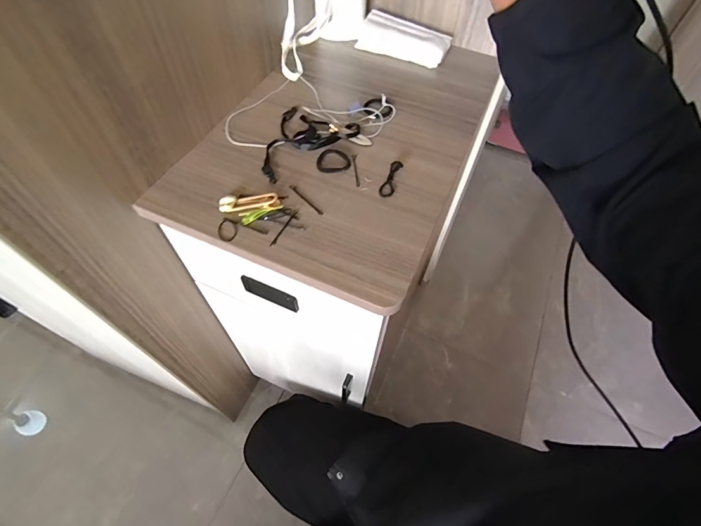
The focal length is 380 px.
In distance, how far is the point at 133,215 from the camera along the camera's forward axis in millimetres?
407

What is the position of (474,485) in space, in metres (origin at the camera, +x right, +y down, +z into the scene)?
(0.145, 0.260, 0.434)

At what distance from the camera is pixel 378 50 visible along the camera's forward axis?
1.884ft

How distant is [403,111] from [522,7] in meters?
0.210

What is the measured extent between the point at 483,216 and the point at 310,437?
0.977 metres

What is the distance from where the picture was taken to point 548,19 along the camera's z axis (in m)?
0.296

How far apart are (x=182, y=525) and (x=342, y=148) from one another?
0.899 meters

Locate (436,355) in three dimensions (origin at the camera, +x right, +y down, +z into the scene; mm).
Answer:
(245, 263, 1058)

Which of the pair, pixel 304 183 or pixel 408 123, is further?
pixel 408 123

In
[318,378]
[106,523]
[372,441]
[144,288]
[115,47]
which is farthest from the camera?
[106,523]

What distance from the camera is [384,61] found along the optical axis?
0.565 meters

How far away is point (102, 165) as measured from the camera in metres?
0.352

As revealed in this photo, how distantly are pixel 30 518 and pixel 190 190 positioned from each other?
93.7 cm

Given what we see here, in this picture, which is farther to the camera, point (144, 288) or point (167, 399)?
point (167, 399)

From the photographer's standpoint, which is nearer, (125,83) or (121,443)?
(125,83)

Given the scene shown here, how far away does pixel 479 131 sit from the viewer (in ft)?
2.388

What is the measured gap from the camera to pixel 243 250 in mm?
373

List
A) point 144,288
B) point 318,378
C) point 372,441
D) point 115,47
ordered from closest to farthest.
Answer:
point 115,47 < point 144,288 < point 372,441 < point 318,378

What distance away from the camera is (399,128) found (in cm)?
48.3

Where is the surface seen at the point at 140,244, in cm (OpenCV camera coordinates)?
(-23.8, -2.1, 43.0)

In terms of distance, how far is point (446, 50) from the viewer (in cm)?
56.3

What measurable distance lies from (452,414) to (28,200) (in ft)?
3.150

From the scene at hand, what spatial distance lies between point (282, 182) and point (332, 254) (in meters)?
0.113
